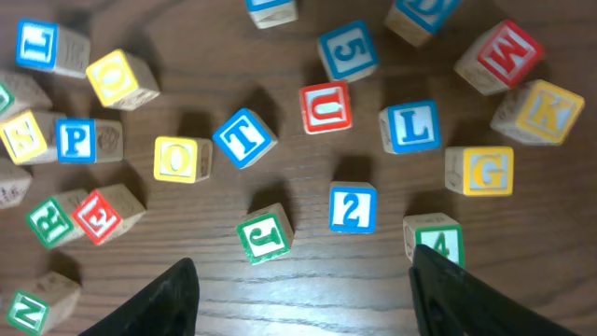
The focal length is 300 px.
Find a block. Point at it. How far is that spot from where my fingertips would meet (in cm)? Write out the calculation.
Where the fingertips would meet: pixel (294, 277), depth ≈ 9.5 cm
Block: pixel (345, 47), depth ≈ 19.1 cm
Ahead = object depth − fingertip depth = 19.1 − 9.5 = 9.6 cm
Right of the fingertips ≈ 3.2 cm
Down from the fingertips ≈ -11.0 cm
Straight-line distance = √(ahead² + right² + down²) = √(9.6² + 3.2² + (-11.0)²) = 14.9 cm
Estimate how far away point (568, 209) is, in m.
0.216
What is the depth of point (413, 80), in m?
0.218
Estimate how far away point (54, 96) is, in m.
0.243
